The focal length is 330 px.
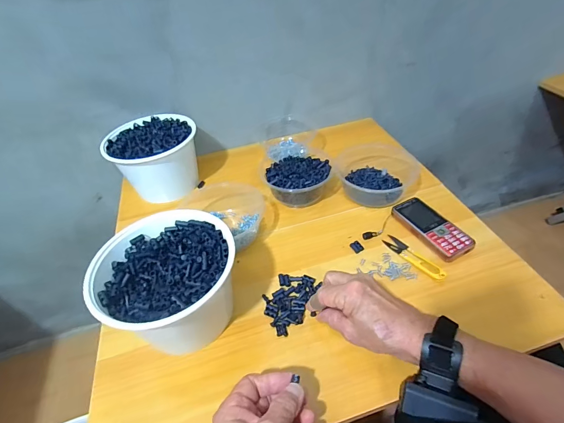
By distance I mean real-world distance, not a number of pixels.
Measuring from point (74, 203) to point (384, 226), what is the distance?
686 mm

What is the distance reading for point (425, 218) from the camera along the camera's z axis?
0.532 m

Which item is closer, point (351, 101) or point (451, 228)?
point (451, 228)

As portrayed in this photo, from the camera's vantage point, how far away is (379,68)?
750 millimetres

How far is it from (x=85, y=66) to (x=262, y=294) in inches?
20.01

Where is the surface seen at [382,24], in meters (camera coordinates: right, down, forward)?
(0.212, -0.392, 0.687)

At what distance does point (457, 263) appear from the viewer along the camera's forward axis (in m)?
0.470

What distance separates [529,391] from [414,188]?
39.6 cm

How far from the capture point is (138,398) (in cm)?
39.7

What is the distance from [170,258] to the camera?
450 millimetres

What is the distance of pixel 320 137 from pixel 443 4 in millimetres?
373

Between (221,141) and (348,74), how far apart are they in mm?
328

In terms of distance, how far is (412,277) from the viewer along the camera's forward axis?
1.526 feet

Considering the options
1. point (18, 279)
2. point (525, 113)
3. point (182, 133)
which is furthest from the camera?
point (525, 113)

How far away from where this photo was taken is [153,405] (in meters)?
0.392

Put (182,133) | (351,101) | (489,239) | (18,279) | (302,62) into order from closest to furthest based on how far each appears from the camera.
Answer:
(489,239), (182,133), (302,62), (351,101), (18,279)

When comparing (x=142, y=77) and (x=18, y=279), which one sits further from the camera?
(x=18, y=279)

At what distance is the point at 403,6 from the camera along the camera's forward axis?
0.672m

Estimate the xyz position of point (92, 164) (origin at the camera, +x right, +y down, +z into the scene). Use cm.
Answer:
(-40.5, -10.1, 72.6)

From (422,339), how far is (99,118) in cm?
68.2

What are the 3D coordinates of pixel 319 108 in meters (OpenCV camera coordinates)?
(0.090, -0.242, 0.775)

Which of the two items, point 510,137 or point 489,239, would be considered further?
point 510,137

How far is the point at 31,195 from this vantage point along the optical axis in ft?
2.447
